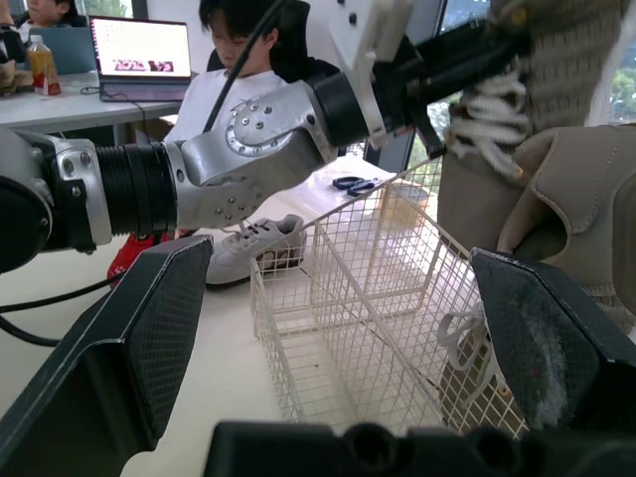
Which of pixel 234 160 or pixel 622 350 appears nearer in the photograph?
pixel 622 350

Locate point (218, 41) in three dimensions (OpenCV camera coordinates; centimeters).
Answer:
(-24.2, -47.6, 92.3)

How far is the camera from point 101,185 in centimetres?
21.9

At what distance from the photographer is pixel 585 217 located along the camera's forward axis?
16.7 cm

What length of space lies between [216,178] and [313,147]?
2.50 inches

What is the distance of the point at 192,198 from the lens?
0.243 metres

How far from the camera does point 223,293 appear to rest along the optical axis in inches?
18.22

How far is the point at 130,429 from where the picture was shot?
2.52 inches

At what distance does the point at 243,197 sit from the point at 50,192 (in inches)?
4.24

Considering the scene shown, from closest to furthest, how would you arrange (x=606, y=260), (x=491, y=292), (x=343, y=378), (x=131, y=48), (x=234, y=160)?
(x=491, y=292), (x=606, y=260), (x=234, y=160), (x=343, y=378), (x=131, y=48)

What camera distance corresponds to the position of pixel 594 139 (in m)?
0.165

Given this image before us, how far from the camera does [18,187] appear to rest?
0.180 meters

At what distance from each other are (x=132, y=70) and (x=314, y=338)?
105.0cm

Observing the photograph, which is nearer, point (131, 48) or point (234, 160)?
point (234, 160)

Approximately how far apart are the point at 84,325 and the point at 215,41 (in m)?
1.022

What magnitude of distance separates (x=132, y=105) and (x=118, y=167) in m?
0.934

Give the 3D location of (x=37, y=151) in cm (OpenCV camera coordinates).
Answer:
(-15.2, -4.7, 20.6)

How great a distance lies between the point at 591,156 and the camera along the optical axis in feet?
0.542

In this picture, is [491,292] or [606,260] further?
[606,260]

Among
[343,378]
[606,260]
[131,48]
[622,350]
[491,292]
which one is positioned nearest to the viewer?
[622,350]

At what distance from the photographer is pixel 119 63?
1.077 metres

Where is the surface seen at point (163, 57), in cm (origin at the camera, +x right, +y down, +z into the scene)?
(-45.5, -53.2, 112.1)
